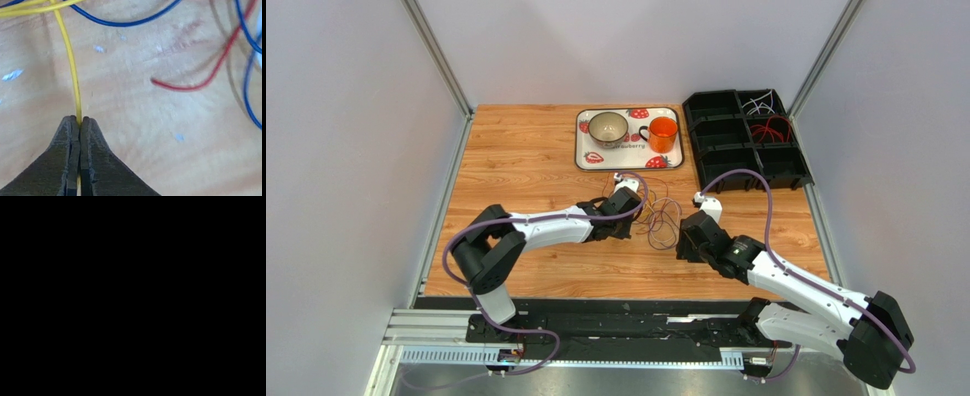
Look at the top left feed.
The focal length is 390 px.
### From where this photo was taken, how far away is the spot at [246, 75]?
17.8 cm

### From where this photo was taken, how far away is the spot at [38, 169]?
9.1 cm

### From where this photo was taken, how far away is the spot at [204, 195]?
19.1 cm

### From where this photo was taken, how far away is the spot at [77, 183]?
8.6 cm

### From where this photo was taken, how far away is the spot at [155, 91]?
17.2 cm

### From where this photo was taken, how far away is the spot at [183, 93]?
17.5 cm

